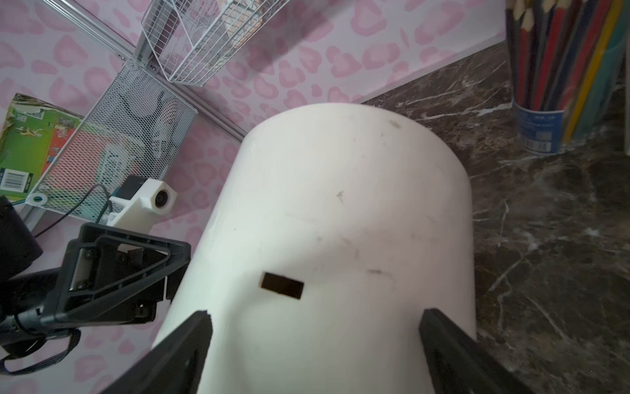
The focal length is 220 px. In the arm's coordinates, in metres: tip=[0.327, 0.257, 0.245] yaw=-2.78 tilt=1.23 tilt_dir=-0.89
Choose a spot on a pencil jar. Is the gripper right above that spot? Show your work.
Pencil jar: pixel (567, 37)
Where the gripper would land: (456, 357)
Error right in the picture ≈ 0.165 m
Error up in the picture ≈ 0.162 m
Picture right, in the arm's axes = (cos(yaw), sin(yaw)) = (cos(-2.78), sin(-2.78)) = (-0.935, -0.354)
Picture up, in the arm's axes = (-sin(yaw), cos(yaw)) = (0.354, -0.935)
Move = error right × picture right + error up × picture up = 0.165 × (-0.935, -0.354) + 0.162 × (0.354, -0.935) = (-0.097, -0.210) m
Target = tip + move = (0.327, 0.257) + (-0.097, -0.210) = (0.230, 0.047) m
Distance to move = √((-0.097)² + (-0.210)²) = 0.231 m
Lined up (within 0.02 m)? 0.231 ≥ 0.02, so no
